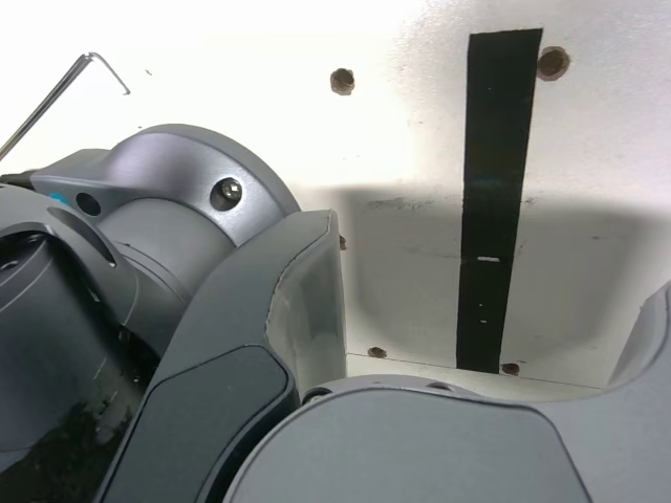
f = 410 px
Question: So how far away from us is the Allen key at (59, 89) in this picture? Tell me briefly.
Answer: That's 17.2 cm.

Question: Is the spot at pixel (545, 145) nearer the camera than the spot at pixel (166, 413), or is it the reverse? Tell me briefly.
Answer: The spot at pixel (166, 413).

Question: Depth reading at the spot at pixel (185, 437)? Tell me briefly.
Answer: Depth: 6.2 cm.

